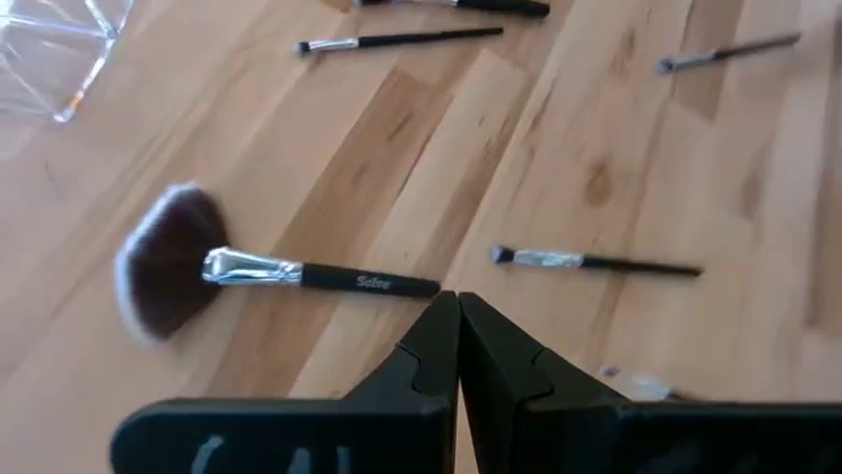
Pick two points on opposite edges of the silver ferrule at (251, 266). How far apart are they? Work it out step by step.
Actual size ≈ 4.8 cm
Endpoints: (203, 266), (301, 266)
Size in the image = 301 - 203 = 98 px
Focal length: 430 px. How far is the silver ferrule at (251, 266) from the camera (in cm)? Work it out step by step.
Depth = focal length · actual size / size in the image = 430 · 4.8 / 98 = 21.1 cm
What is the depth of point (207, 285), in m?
0.21
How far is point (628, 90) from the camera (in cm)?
30.9
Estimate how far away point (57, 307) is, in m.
0.20
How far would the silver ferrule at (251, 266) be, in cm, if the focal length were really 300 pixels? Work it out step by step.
Depth = focal length · actual size / size in the image = 300 · 4.8 / 98 = 14.7 cm
